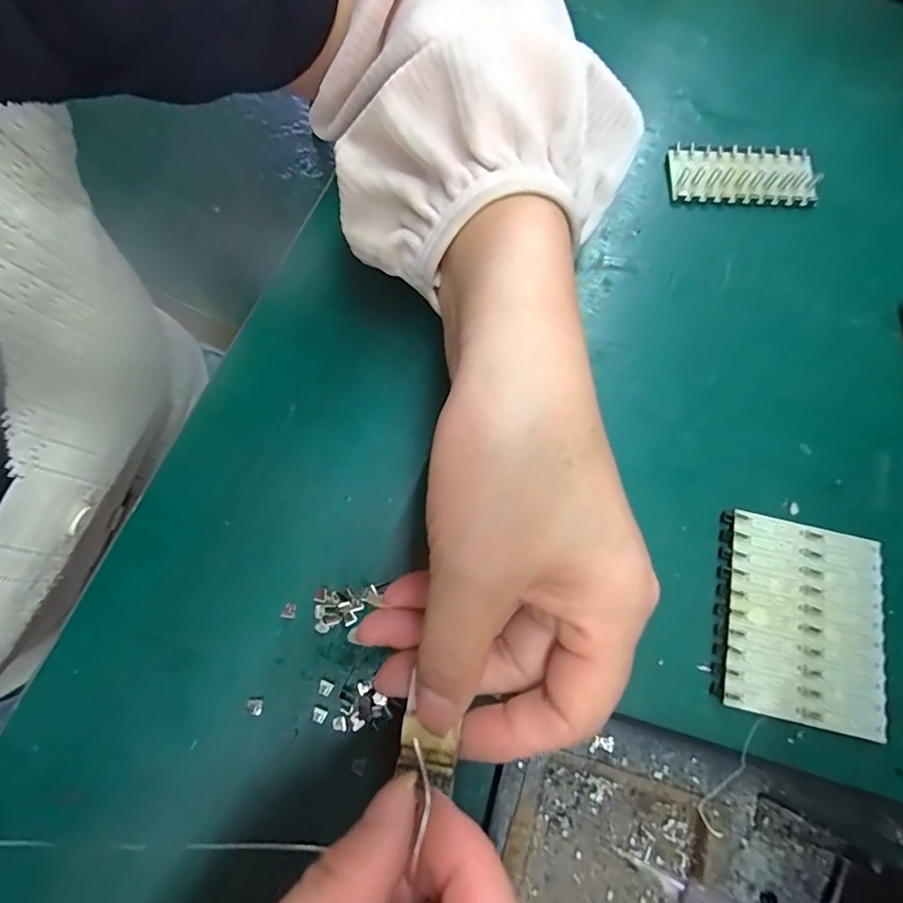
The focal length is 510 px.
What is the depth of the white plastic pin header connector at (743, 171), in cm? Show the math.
Edges: (666, 171), (821, 178)
Actual span ~ 8.6 cm
Apparent span = sqrt((821 - 666)**2 + (178 - 171)**2) = 155 px
Depth = focal length * actual span / apparent span = 510 * 8.6 / 155 = 28.3 cm
